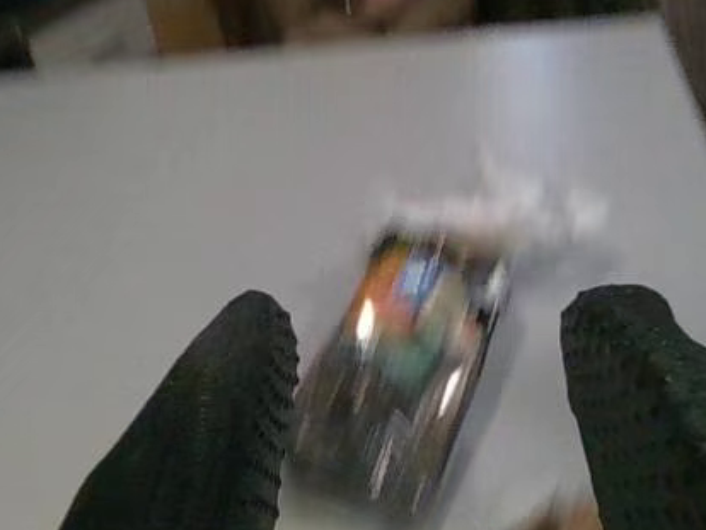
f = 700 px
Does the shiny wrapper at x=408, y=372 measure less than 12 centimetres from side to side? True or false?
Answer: true
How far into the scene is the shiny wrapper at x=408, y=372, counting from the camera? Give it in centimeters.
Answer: 22.9 centimetres
